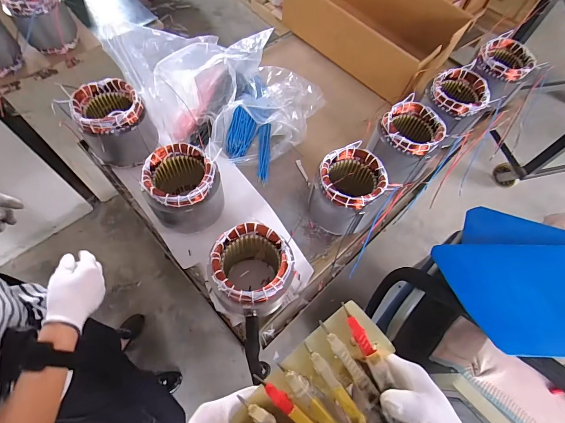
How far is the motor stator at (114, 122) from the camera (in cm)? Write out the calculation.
Opposite edges: (92, 82), (137, 164)
Actual span: about 22.4 cm
Span in pixels = sqrt((137 - 92)^2 + (164 - 82)^2) = 94 px
Focal length: about 310 px
Distance = focal length * actual span / span in pixels = 310 * 22.4 / 94 = 73.9 cm
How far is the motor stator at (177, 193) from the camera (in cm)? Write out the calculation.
Opposite edges: (182, 142), (182, 233)
Actual span: about 19.3 cm
Span in pixels = 233 - 142 = 91 px
Distance = focal length * actual span / span in pixels = 310 * 19.3 / 91 = 65.7 cm
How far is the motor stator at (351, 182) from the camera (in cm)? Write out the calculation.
Opposite edges: (374, 155), (315, 225)
Actual span: about 20.7 cm
Span in pixels = sqrt((374 - 315)^2 + (225 - 155)^2) = 92 px
Distance = focal length * actual span / span in pixels = 310 * 20.7 / 92 = 69.8 cm
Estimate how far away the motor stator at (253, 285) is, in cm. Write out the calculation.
Opposite edges: (246, 222), (246, 316)
Actual span: about 18.1 cm
Span in pixels = 316 - 222 = 94 px
Distance = focal length * actual span / span in pixels = 310 * 18.1 / 94 = 59.7 cm
